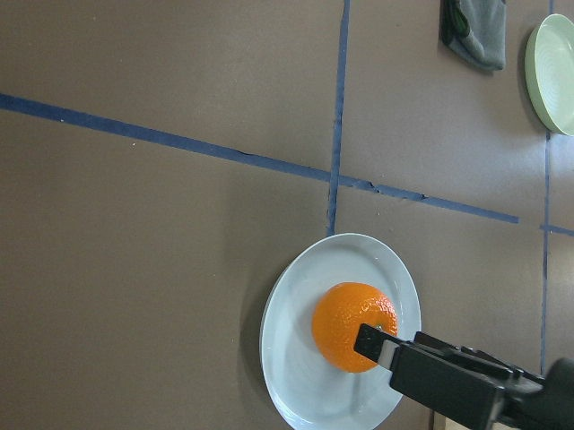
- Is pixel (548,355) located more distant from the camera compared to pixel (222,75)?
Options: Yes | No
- Yes
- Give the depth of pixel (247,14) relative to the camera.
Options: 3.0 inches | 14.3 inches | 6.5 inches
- 14.3 inches
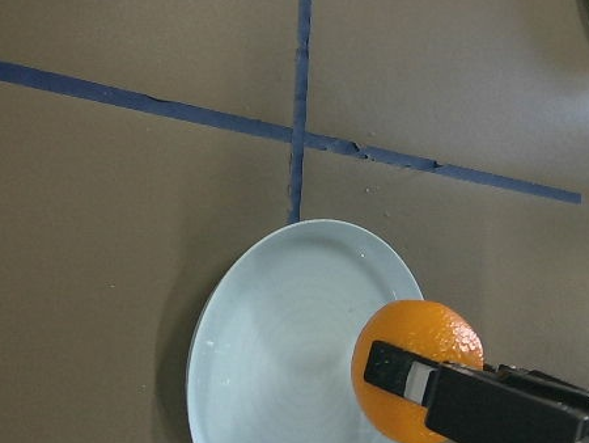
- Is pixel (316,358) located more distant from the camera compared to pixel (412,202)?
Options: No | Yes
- No
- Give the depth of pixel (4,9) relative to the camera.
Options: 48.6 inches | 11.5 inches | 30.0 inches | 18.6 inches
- 11.5 inches
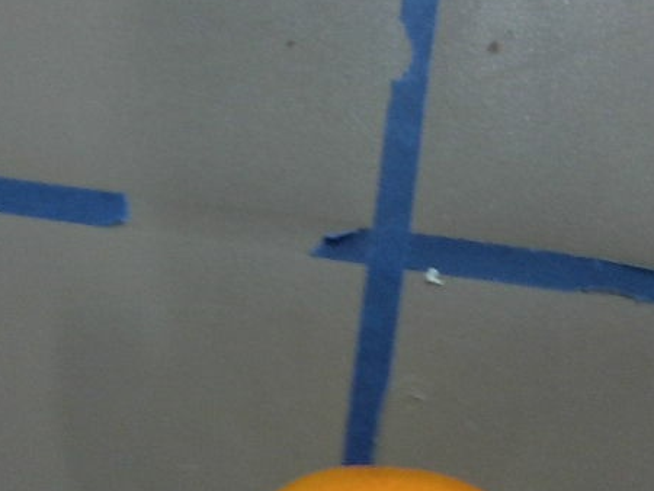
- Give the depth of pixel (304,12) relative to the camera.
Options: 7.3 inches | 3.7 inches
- 7.3 inches
